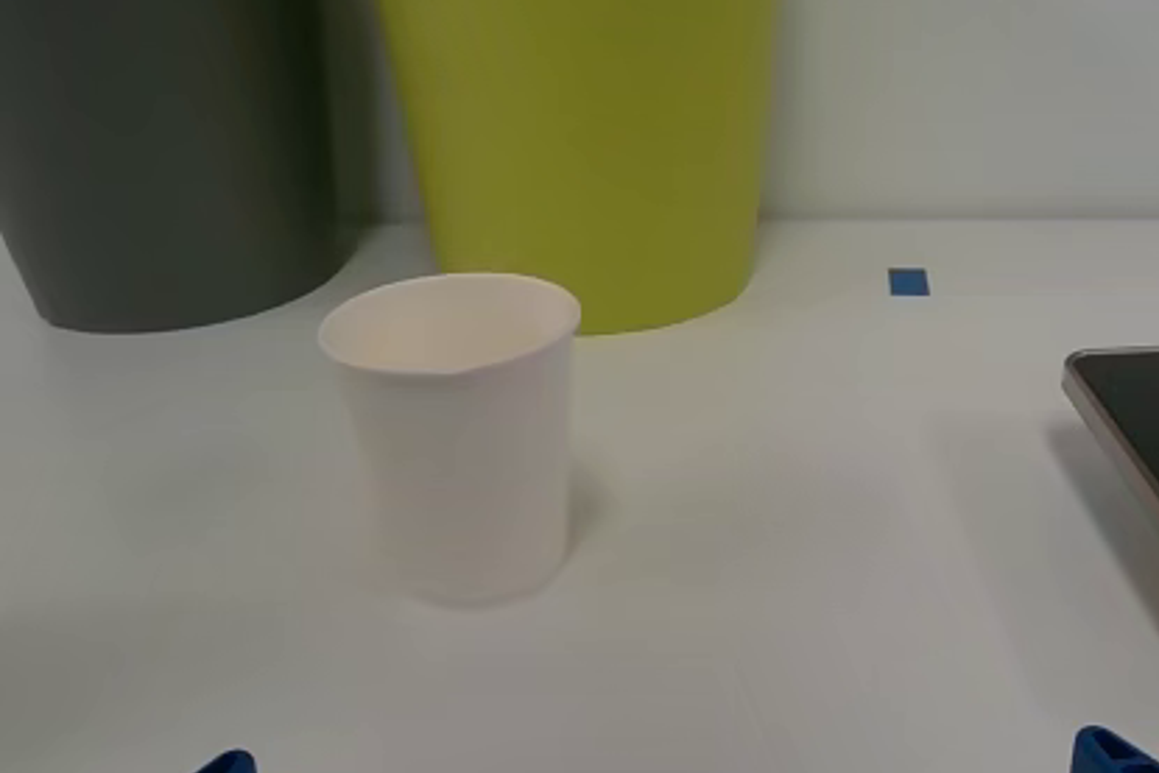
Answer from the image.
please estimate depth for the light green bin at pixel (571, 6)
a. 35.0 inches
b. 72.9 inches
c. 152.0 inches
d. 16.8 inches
d
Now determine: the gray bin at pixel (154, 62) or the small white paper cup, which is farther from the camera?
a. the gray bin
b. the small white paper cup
a
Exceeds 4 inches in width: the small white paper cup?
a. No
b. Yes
a
